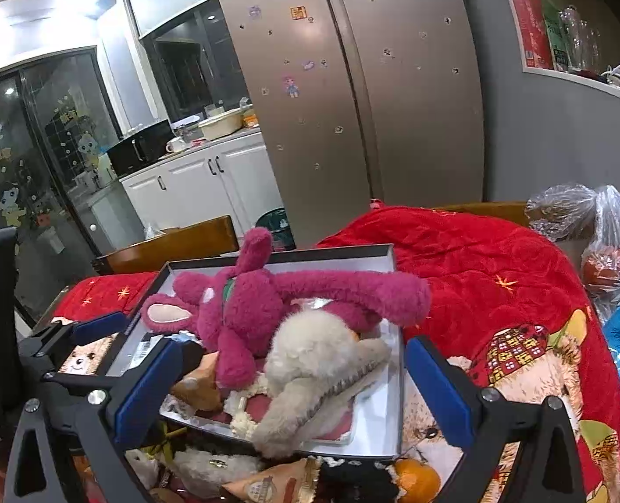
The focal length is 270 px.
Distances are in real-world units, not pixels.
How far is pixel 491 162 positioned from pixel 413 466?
46.37 inches

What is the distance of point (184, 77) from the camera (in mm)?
1606

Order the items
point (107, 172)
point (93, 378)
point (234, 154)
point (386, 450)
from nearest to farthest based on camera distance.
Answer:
1. point (93, 378)
2. point (386, 450)
3. point (234, 154)
4. point (107, 172)

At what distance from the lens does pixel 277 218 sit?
157.5cm

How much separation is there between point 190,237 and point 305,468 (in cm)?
51.1

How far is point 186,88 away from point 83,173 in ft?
3.460

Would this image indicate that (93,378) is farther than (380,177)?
No

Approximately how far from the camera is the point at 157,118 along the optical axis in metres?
1.693

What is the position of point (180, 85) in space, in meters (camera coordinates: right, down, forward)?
(-0.994, -1.327, 1.645)

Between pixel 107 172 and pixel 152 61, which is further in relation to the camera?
pixel 107 172

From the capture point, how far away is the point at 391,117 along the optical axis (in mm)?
880

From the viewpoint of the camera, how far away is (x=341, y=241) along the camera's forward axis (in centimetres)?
36.2

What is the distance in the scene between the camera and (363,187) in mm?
1079

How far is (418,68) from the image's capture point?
29.12 inches

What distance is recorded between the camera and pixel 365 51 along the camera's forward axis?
0.739 m

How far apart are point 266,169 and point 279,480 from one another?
1.547 meters

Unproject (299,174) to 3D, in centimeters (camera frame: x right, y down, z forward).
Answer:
(-4.1, -32.0, 109.4)

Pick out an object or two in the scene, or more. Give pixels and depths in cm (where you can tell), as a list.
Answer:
- cream toy [315,361]: 15.0 cm
- black scrunchie [359,488]
- mandarin [418,481]
- box [390,431]: 14.1 cm
